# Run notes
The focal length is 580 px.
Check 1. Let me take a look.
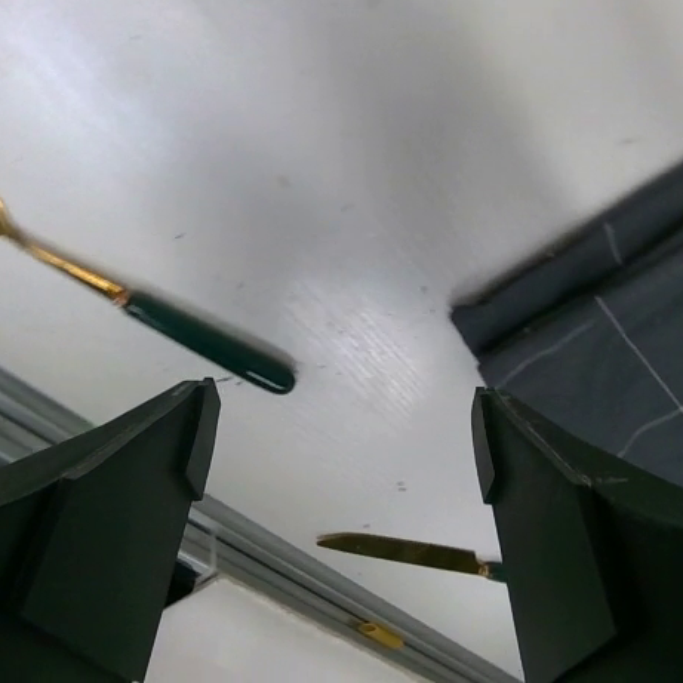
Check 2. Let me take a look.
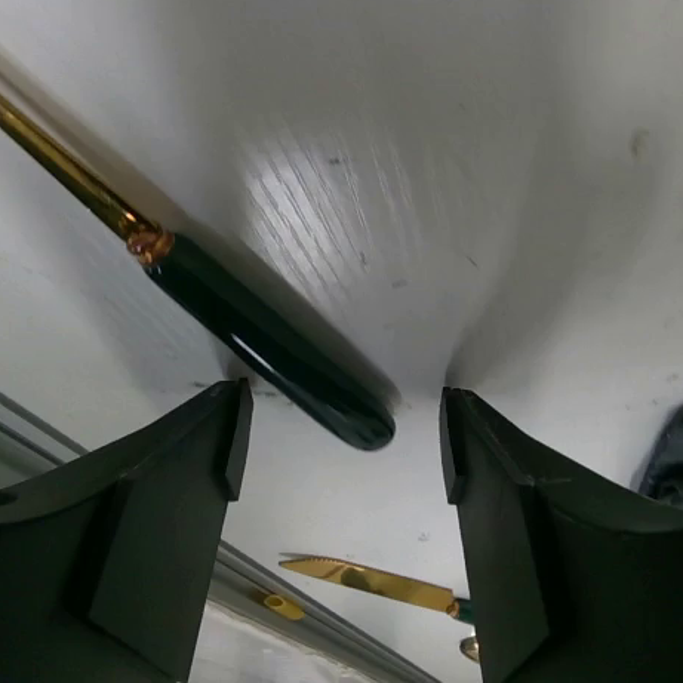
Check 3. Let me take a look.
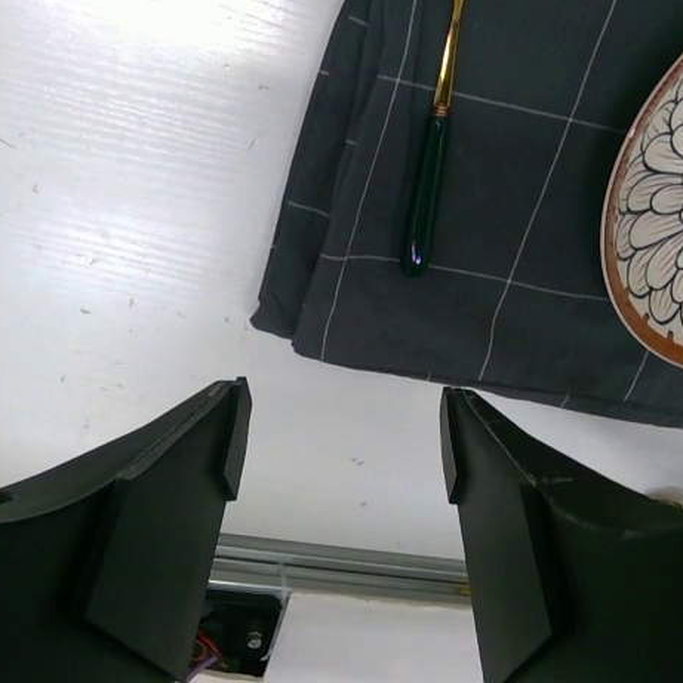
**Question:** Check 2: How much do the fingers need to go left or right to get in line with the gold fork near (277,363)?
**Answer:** left by 0.013 m

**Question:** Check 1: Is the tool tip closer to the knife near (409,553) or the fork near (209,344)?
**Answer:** the fork

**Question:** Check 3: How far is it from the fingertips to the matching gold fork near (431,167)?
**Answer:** 0.168 m

